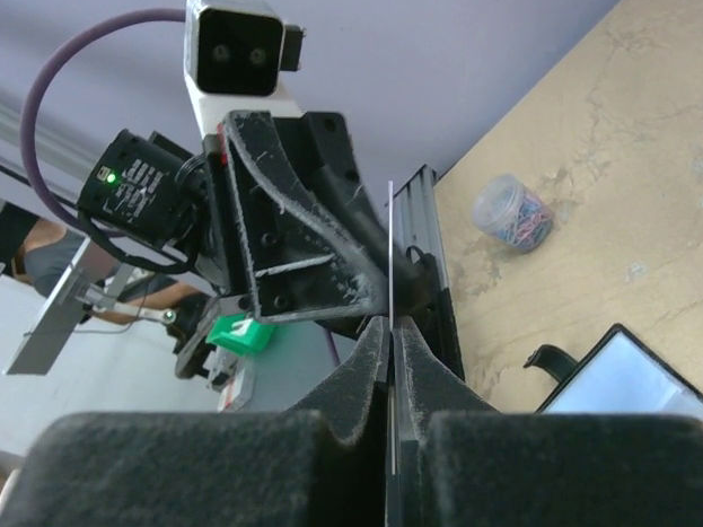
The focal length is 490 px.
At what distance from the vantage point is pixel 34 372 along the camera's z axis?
1248 millimetres

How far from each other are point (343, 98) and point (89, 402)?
253.3 cm

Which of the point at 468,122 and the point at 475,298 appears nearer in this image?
the point at 475,298

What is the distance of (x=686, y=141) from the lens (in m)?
0.361

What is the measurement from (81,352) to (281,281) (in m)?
2.831

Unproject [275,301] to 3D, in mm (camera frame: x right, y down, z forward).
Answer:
(-33, 17, 224)

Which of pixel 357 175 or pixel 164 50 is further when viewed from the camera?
pixel 164 50

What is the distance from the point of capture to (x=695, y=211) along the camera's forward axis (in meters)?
0.326

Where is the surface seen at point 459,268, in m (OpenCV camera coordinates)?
(0.122, 0.005, 0.543)

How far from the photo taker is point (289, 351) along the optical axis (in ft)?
2.755

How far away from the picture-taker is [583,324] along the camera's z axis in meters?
0.362

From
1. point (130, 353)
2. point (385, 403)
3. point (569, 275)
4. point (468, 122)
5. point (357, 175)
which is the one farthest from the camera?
point (130, 353)

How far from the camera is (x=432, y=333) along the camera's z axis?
513 millimetres

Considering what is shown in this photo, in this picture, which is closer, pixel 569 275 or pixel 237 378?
pixel 569 275

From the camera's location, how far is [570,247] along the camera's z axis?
0.413m

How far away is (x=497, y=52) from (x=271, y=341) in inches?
24.81

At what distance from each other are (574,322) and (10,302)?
2.899 m

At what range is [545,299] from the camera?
16.08 inches

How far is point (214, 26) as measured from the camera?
235 millimetres

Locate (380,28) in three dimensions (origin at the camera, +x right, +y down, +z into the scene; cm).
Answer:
(3.7, -28.8, 60.6)

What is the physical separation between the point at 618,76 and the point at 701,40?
79mm

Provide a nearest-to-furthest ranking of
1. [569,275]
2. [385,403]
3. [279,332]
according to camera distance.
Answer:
1. [385,403]
2. [569,275]
3. [279,332]

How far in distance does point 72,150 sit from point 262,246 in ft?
2.094
